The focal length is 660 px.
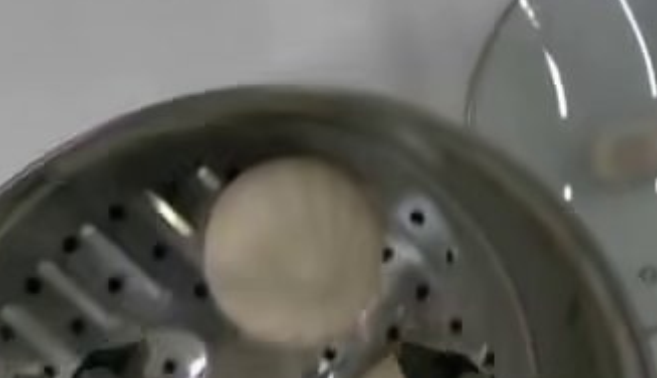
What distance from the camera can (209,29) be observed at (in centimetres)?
42.9

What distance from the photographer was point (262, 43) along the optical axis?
44.0 cm

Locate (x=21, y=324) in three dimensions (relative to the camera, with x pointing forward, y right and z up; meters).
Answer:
(0.257, -0.127, -0.056)

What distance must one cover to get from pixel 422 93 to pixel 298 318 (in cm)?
25.9

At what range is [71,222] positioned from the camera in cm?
26.0

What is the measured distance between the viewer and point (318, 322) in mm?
262

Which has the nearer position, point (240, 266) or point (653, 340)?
point (240, 266)

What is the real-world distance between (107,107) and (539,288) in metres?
0.272

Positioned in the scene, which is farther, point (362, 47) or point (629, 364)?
point (362, 47)

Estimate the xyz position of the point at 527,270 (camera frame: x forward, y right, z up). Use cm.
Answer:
(31.3, 8.9, -3.7)

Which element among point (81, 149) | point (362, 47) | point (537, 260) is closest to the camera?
point (81, 149)

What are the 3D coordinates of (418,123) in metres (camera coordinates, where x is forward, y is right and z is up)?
(0.239, 0.031, 0.023)

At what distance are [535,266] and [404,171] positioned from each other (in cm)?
7.1

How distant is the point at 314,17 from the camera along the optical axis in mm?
451

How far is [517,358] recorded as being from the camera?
1.088ft

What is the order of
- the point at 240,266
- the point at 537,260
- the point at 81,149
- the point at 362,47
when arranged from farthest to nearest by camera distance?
1. the point at 362,47
2. the point at 537,260
3. the point at 240,266
4. the point at 81,149

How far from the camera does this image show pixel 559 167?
50.4 centimetres

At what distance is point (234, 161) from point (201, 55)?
17.1 cm

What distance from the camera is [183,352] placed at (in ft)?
0.923

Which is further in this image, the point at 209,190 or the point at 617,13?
the point at 617,13

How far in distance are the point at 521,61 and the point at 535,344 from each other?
23.8 cm

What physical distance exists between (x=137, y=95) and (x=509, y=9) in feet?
0.895

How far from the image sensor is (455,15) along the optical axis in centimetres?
48.3
